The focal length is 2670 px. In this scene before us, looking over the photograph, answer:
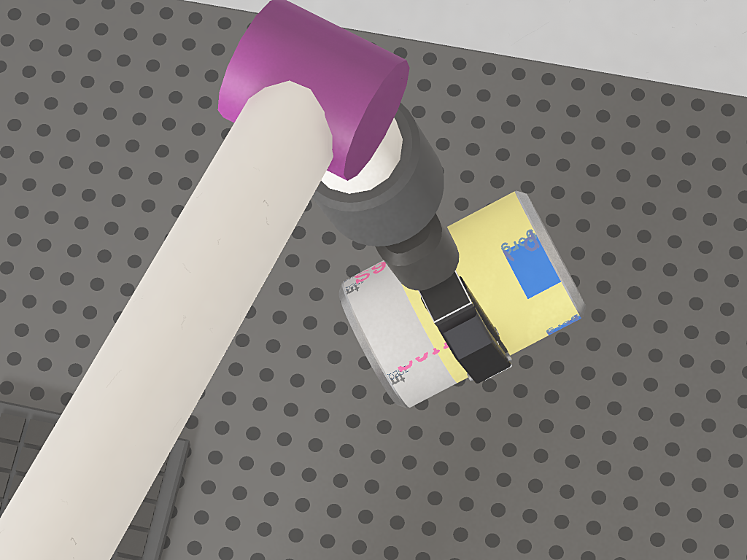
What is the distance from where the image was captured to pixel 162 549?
1680 millimetres

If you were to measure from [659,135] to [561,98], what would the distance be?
0.231ft

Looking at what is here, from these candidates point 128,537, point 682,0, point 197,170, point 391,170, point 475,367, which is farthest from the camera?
point 682,0

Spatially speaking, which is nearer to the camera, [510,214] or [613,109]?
[510,214]

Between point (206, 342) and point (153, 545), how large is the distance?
674 mm

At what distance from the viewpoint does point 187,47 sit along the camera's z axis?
1819 mm

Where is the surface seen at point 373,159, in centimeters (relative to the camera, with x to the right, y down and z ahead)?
(0.0, -5.2, 114.6)

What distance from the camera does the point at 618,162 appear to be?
1783 millimetres

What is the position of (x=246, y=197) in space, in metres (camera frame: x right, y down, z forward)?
(-0.050, -0.032, 1.050)

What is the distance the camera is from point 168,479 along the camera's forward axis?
1688 millimetres

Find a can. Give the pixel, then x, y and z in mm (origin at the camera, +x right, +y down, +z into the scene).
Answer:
(497, 279), at (63, 0, 1346)

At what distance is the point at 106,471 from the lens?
97.3 centimetres

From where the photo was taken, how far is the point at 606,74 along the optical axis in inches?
71.19

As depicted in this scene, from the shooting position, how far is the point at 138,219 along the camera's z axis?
1771 mm

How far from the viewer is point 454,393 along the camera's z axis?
5.652 ft

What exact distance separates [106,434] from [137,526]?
0.704 meters

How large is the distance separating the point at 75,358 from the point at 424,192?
59.1 cm

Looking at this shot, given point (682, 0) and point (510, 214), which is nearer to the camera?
point (510, 214)
